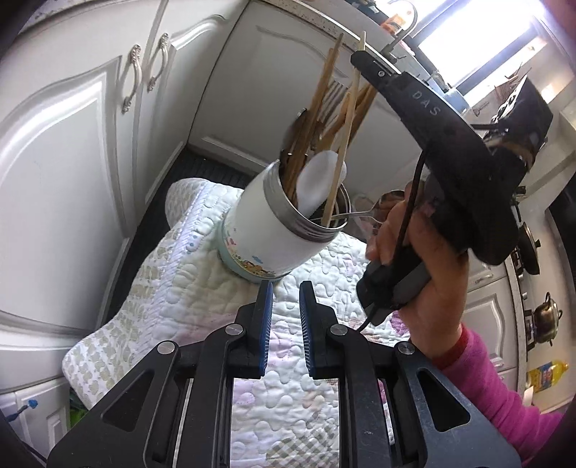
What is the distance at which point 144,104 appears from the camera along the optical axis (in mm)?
276

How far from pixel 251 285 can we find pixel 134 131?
1.103 feet

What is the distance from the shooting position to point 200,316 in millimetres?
205

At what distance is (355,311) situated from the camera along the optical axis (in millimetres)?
316

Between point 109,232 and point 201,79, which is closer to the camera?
point 109,232

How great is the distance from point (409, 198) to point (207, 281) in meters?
0.21

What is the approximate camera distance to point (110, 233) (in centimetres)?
37.0

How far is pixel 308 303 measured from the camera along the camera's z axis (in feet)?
0.33

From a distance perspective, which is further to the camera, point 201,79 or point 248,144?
point 248,144

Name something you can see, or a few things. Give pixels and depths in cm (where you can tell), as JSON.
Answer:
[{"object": "quilted cloth", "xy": [172, 273], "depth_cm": 21.0}, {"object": "white container", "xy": [273, 230], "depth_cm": 17.8}, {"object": "white spoon", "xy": [316, 183], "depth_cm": 18.7}, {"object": "metal spoon", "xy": [388, 198]}]

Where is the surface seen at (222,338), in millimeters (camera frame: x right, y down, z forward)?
(-23, 38, 74)

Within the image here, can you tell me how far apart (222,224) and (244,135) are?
26.75 inches

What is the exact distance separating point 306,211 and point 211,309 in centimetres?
14.0

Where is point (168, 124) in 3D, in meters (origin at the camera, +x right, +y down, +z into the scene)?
(-0.312, -0.297, 0.483)

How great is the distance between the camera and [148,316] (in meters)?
0.18

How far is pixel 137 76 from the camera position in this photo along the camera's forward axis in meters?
0.18

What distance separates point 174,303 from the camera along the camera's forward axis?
7.76 inches

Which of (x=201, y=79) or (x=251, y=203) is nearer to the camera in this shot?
(x=251, y=203)
